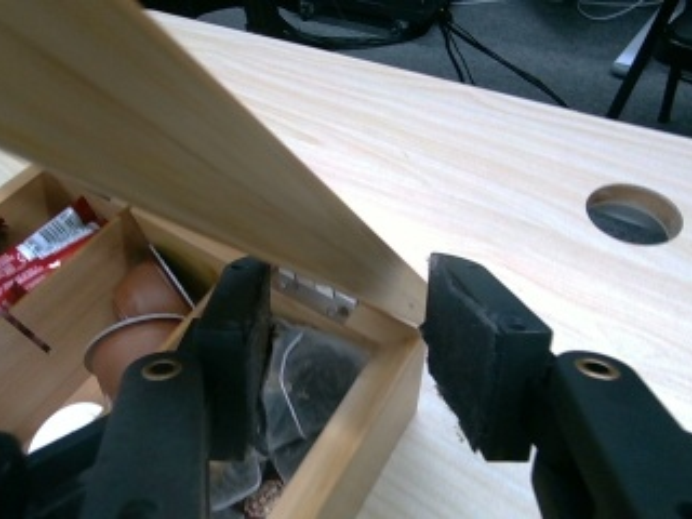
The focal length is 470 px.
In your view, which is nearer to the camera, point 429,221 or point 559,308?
point 559,308

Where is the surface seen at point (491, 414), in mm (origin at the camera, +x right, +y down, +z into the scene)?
(23, 25, 78)

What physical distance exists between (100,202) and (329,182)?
0.492 feet

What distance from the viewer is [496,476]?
0.206 m

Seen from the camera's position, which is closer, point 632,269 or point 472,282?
point 472,282

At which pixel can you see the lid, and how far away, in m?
(122, 120), 0.044 m

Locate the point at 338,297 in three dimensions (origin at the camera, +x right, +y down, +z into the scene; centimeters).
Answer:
(-0.3, 1.4, 17.7)

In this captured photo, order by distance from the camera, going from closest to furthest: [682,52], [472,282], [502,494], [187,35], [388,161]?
[472,282], [502,494], [388,161], [187,35], [682,52]

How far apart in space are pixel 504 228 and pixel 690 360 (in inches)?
4.34

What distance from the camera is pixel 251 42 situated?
459mm

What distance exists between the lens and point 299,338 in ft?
0.573

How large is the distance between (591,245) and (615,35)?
1.631m

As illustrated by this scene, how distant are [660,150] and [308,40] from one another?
1550 millimetres

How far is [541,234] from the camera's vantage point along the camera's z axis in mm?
286

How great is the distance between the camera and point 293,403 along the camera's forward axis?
0.166 m

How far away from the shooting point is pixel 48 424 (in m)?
0.187

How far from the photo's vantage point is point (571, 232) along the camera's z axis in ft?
0.938

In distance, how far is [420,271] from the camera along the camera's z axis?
0.901 ft
